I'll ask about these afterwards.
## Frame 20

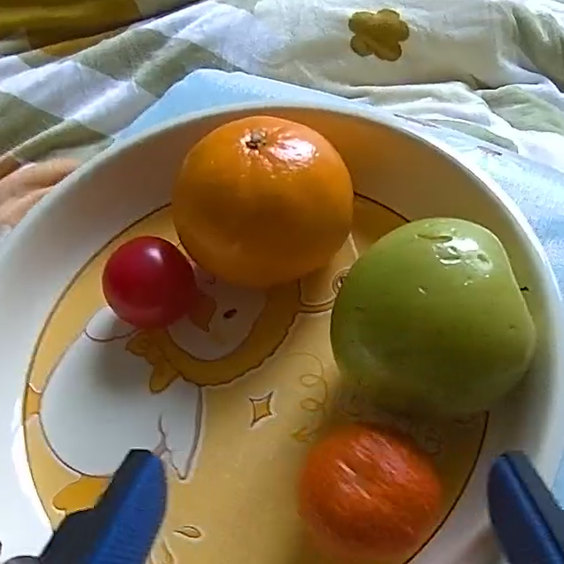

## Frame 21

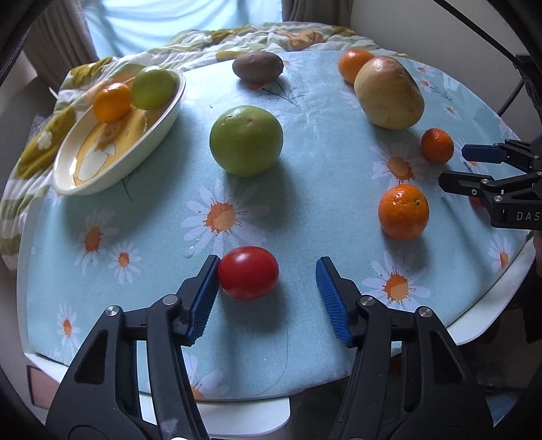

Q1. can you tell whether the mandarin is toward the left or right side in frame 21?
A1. Right

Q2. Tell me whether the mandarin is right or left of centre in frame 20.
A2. Right

